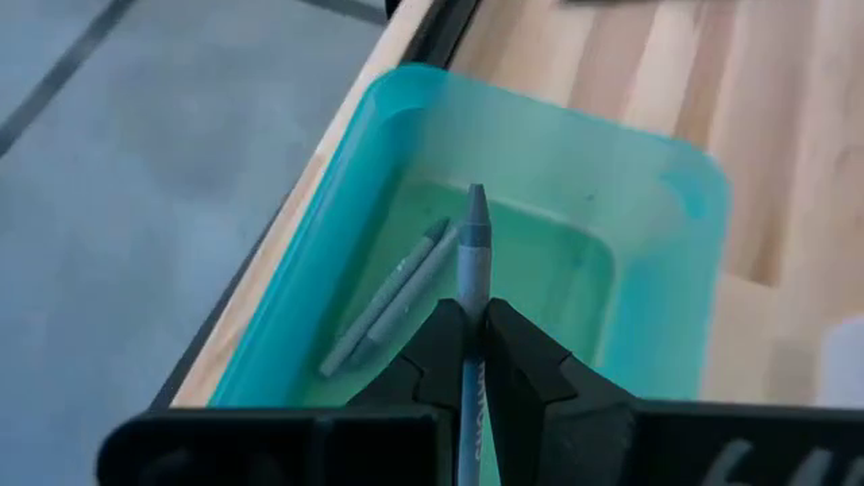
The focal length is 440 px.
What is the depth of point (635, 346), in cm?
18.7
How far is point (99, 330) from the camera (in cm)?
85.2
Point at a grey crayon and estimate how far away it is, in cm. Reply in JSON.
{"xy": [394, 282], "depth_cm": 21.0}
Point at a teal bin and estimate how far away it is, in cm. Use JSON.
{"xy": [608, 193], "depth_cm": 19.8}
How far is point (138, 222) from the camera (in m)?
0.937
